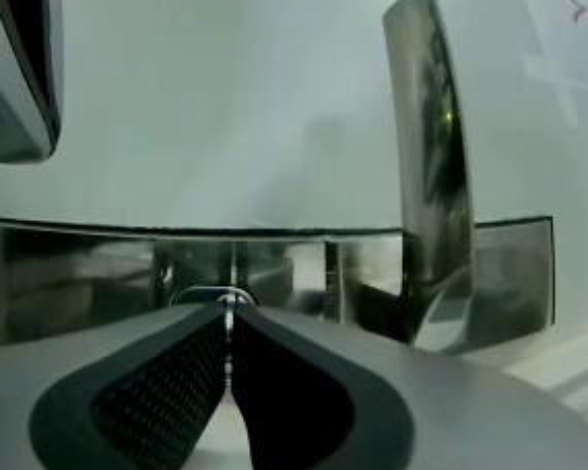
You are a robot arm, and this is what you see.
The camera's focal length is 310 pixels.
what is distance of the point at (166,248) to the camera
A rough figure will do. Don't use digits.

fourteen centimetres

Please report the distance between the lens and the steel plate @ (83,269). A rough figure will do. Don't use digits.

thirteen centimetres

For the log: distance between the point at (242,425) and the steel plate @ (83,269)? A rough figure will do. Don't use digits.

ten centimetres

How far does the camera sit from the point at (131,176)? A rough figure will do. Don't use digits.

fourteen centimetres

